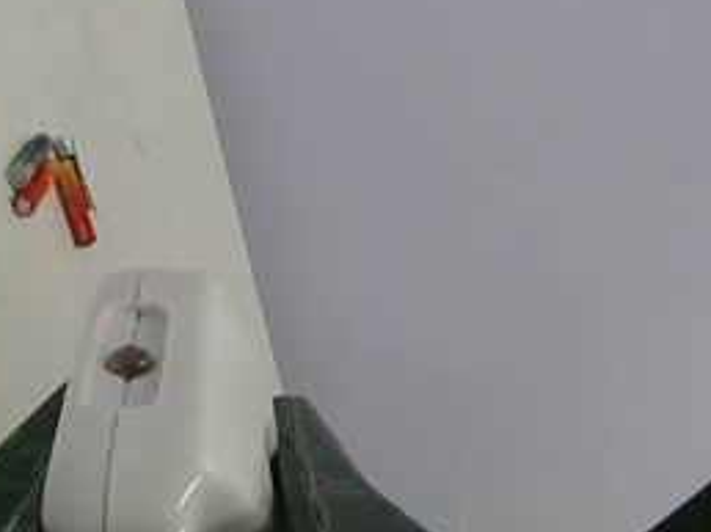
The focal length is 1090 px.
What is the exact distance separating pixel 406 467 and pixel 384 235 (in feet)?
0.576

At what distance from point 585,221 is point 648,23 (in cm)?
14.8

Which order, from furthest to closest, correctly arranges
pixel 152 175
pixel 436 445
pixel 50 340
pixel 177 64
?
pixel 436 445, pixel 177 64, pixel 152 175, pixel 50 340

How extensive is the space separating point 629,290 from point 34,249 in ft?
1.541

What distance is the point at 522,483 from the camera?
81.0cm

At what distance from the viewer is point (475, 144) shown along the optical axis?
82.6 centimetres

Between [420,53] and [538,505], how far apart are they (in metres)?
0.347

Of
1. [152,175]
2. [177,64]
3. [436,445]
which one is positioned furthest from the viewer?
[436,445]

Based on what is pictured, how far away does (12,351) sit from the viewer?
0.430 metres

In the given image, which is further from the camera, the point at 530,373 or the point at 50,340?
the point at 530,373

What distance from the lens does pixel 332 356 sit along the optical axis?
0.840 m

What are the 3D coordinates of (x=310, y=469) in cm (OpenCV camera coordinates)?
(-0.5, 2.1, 11.0)

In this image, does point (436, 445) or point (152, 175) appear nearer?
point (152, 175)

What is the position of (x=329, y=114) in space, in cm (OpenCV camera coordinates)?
(-2.2, -11.7, 84.8)

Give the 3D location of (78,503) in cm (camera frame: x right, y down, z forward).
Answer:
(-2.4, 2.1, 9.3)

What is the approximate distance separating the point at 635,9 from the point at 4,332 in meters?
0.552

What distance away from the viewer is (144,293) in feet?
0.386

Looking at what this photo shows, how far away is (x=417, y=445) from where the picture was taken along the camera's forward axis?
2.709ft

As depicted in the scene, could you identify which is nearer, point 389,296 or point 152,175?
point 152,175

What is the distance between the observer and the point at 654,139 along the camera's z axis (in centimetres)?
80.0

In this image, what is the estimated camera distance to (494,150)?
2.700ft

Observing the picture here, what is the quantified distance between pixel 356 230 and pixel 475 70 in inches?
5.83

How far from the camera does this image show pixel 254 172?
0.858m
